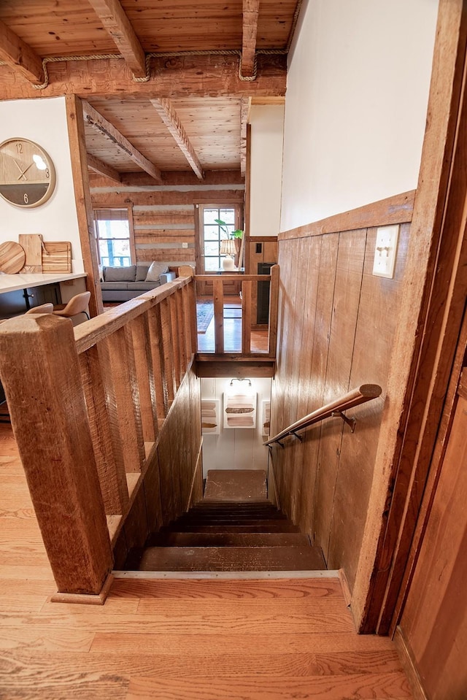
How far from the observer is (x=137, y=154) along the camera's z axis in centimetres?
537

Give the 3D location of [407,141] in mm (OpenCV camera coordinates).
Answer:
(421, -504, 785)

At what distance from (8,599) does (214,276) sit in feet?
8.87

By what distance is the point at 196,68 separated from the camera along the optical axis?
274 cm

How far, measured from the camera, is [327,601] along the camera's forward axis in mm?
1087

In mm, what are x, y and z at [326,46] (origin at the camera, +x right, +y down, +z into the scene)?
(439, -1432, 1532)

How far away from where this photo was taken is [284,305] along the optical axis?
9.39 feet

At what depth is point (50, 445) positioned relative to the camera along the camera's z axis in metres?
0.86

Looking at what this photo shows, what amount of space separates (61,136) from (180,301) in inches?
78.1

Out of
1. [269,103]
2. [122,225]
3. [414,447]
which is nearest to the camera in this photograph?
[414,447]

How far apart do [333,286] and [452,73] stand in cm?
84

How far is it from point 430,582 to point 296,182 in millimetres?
2297

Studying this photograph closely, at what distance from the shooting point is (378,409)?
913 millimetres

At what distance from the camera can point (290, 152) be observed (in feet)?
8.35

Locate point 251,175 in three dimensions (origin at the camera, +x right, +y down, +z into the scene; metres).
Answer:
(0.22, -2.14, 3.98)

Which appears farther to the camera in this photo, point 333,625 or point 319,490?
point 319,490

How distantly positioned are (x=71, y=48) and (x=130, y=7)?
2.67 feet

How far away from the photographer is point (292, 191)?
8.09ft

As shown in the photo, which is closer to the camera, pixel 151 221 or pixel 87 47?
pixel 87 47

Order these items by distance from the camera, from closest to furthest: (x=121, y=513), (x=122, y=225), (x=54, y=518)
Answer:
(x=54, y=518), (x=121, y=513), (x=122, y=225)

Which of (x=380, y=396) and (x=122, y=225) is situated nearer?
(x=380, y=396)

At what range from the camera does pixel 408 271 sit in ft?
2.44

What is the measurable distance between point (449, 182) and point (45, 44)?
11.4 feet
